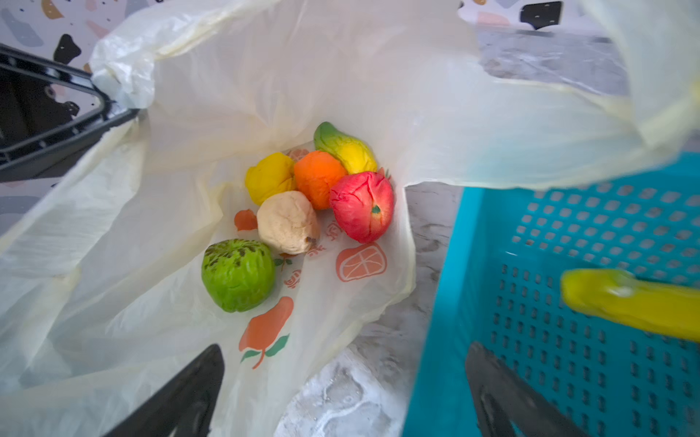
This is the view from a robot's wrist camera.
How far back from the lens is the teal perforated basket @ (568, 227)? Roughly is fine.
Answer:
Looks like 20 cm.
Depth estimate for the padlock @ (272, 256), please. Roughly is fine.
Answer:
There isn't a padlock in this view.
